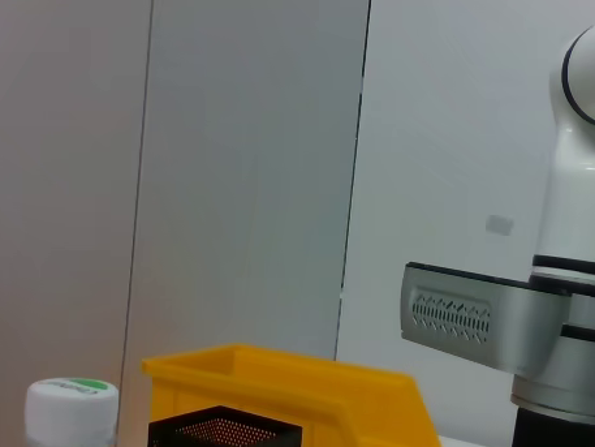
Relative to the camera, the surface at (423, 60) is deeper than the surface at (322, 434) by 0.44 metres.
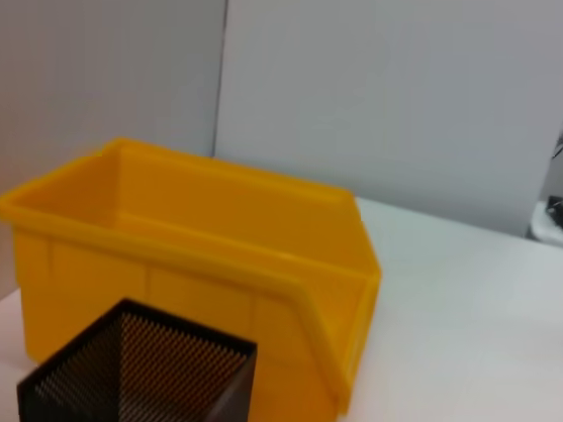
Relative to the camera, the surface at (311, 108) is deeper than the surface at (324, 275) by 0.29 metres.
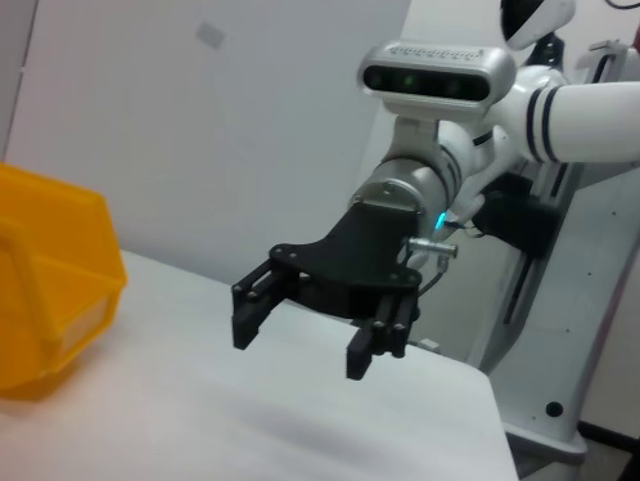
Relative to the camera, the surface at (566, 395) is deeper than the surface at (485, 464) by 1.41 metres.
